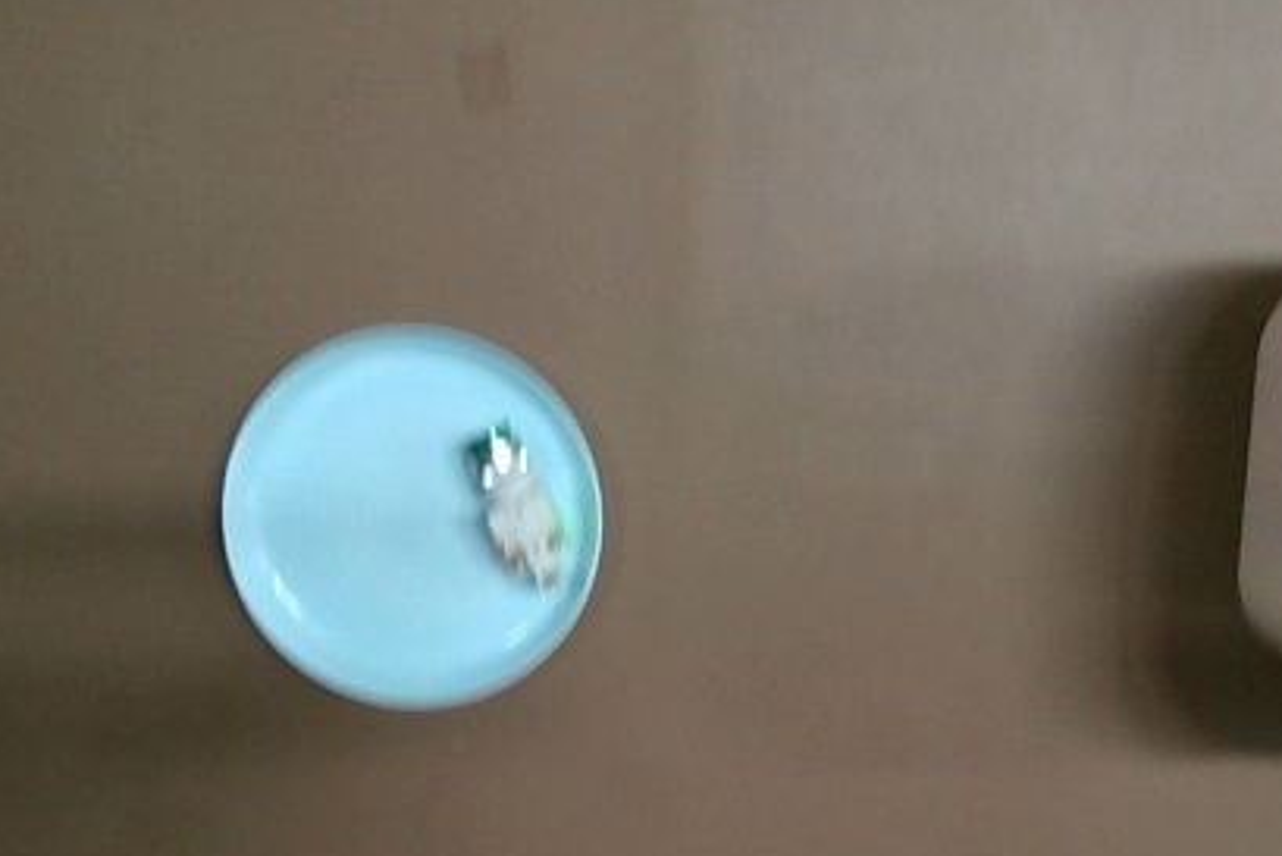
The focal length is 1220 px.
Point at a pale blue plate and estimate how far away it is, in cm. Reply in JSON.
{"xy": [365, 569], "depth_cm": 60.6}
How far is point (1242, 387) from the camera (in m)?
0.60
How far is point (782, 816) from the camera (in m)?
0.64
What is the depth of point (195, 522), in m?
0.60
